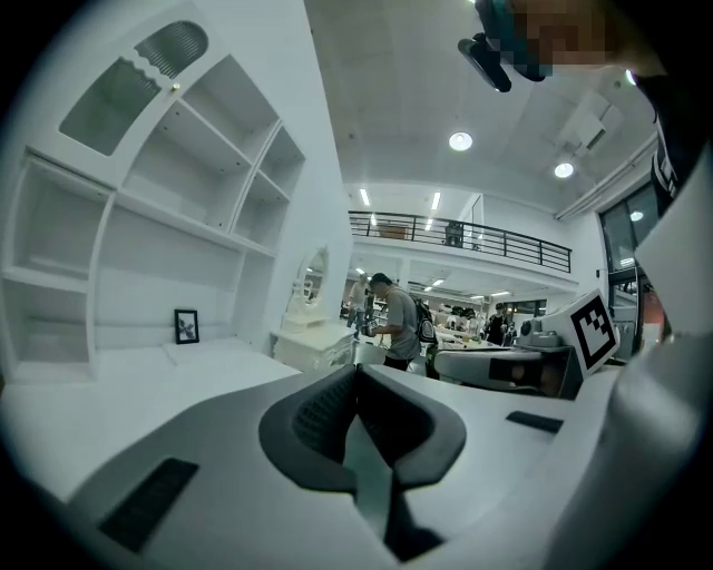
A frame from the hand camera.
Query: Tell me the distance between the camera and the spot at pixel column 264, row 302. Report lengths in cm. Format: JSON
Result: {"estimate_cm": 82}
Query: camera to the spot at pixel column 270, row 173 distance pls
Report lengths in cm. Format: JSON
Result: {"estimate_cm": 92}
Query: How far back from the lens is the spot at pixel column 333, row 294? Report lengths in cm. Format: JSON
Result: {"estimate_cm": 240}
